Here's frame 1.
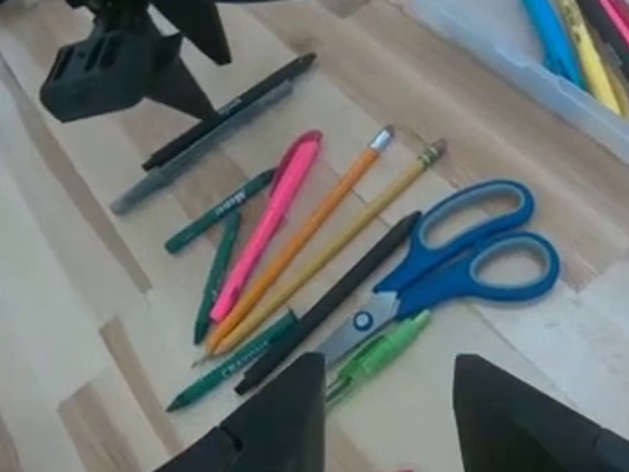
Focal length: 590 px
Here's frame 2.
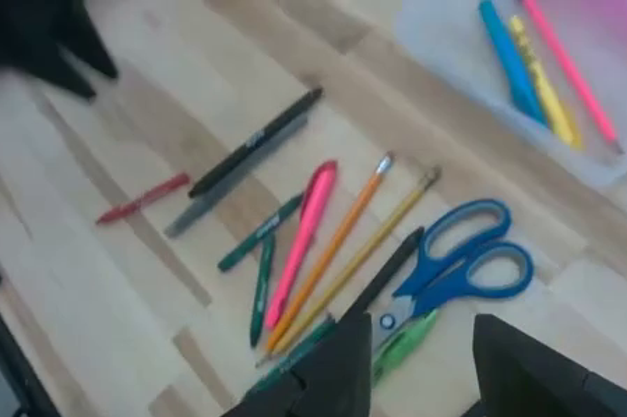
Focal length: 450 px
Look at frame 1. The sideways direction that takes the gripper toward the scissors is right.
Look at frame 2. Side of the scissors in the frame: right.
